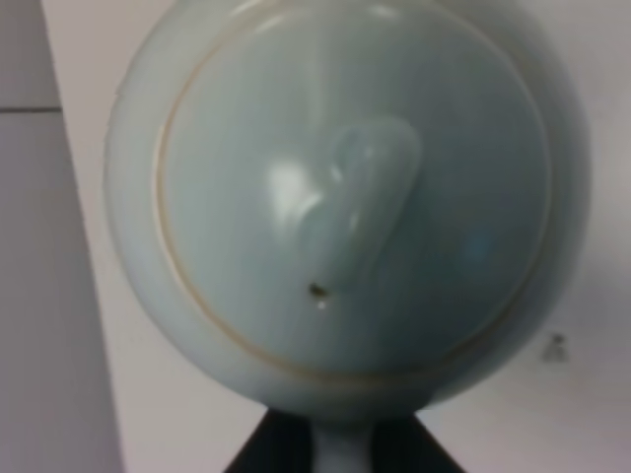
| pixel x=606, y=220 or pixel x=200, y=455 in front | pixel x=606, y=220 |
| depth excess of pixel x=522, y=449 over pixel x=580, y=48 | 1.8 inches |
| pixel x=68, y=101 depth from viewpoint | 14.1 inches |
